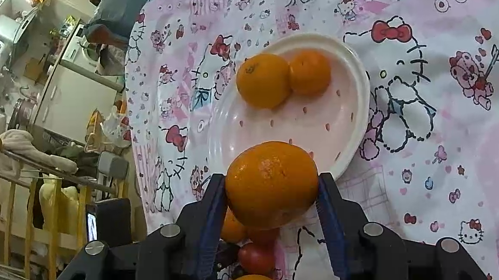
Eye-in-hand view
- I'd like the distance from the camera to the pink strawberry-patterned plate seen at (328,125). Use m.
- 0.251 meters
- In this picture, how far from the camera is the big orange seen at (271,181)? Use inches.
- 4.1 inches
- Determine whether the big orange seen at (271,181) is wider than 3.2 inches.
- no
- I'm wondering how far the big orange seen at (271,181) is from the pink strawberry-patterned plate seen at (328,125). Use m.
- 0.158 meters
